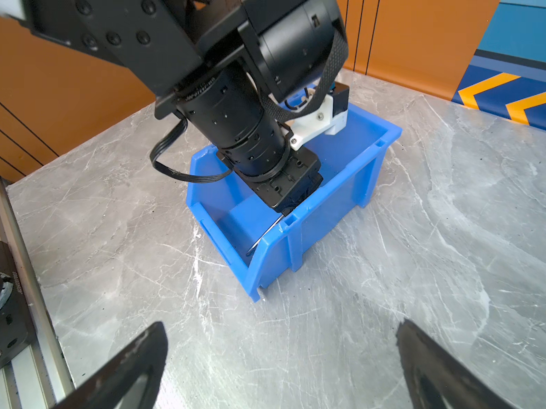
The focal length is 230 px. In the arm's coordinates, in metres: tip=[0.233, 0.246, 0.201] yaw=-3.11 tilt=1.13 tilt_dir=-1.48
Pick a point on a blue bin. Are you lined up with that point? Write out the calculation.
Blue bin: at (233, 216)
Where the gripper would land, going straight down: (300, 368)
Offset right in the image ≈ -0.094 m
Offset up in the image ≈ 0.185 m
Image right, in the arm's axes = (cos(yaw), sin(yaw)) = (cos(-3.11), sin(-3.11)) = (-1.000, -0.032)
Image up, in the arm's axes = (-sin(yaw), cos(yaw)) = (0.032, -1.000)
Move = offset right * image right + offset up * image up = -0.094 * (-1.000, -0.032) + 0.185 * (0.032, -1.000) = (0.100, -0.182) m
Goal = tip + move = (0.233, 0.246) + (0.100, -0.182) = (0.333, 0.064) m
Length of the move = sqrt(0.100^2 + (-0.182)^2) = 0.208 m
Lined up (within 0.02 m)? 0.208 >= 0.02, so no
